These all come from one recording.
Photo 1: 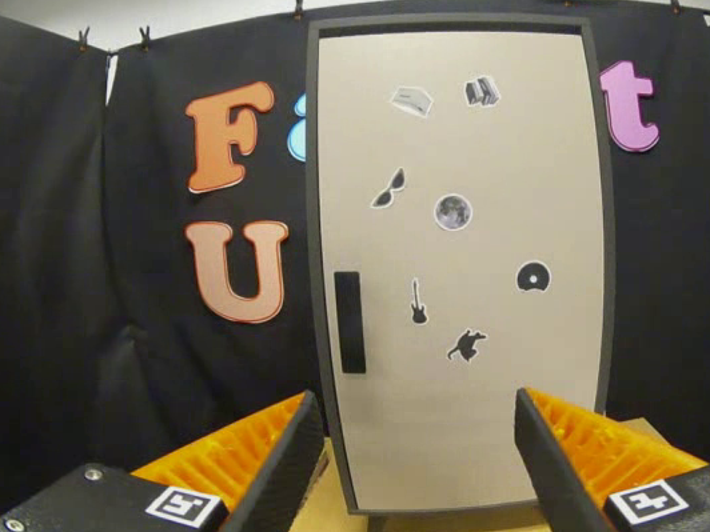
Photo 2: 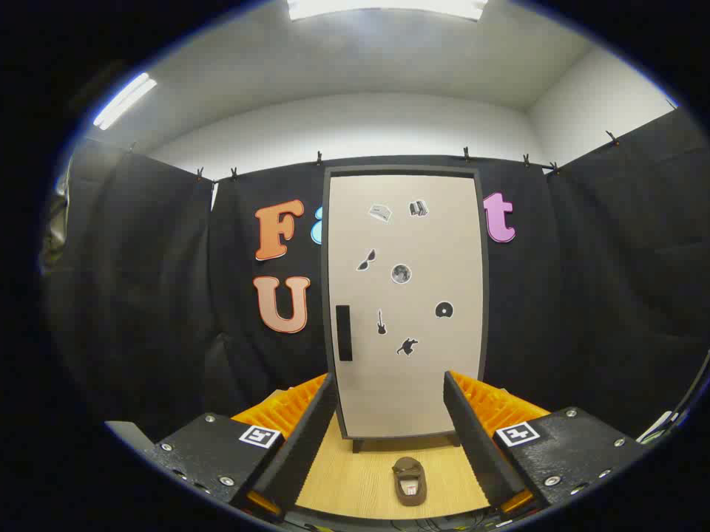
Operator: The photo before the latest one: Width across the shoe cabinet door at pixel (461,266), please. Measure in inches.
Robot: Best guess: 14.5 inches.
